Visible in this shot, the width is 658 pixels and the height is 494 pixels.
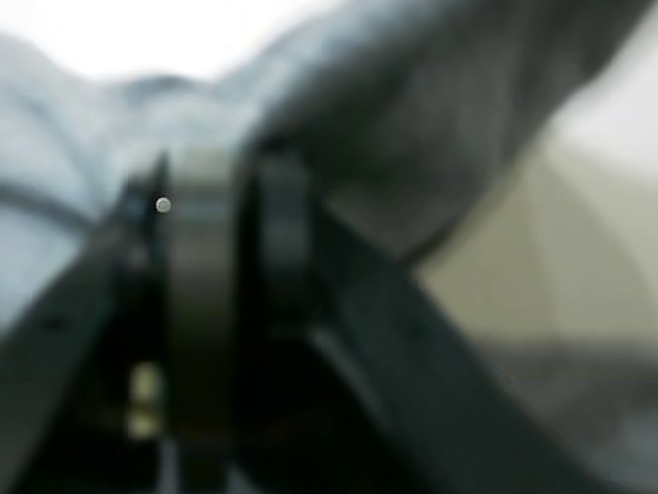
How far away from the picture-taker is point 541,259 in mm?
225

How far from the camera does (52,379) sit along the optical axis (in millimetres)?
74

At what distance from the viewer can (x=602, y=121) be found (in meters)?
0.227

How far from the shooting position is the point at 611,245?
22.1cm

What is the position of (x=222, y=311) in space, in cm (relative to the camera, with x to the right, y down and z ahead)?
(-1.2, 0.7, 9.2)

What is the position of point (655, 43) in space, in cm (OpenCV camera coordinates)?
(8.4, -5.3, 22.8)

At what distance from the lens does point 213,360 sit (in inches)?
3.65

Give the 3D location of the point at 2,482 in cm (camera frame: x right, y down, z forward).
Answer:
(-2.5, 1.8, 6.1)

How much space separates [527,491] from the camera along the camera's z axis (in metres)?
0.065

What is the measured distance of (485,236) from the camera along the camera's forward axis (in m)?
0.229

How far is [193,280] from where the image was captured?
0.092 metres

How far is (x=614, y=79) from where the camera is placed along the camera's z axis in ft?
0.748
